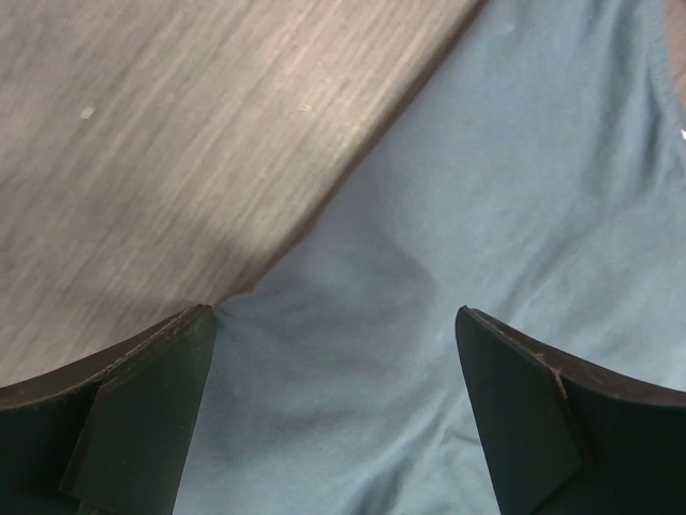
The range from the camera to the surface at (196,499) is 0.169 m.
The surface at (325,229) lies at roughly 0.162 m from the camera.
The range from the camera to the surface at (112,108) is 0.130 m.
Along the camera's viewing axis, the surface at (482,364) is 0.121 m out.
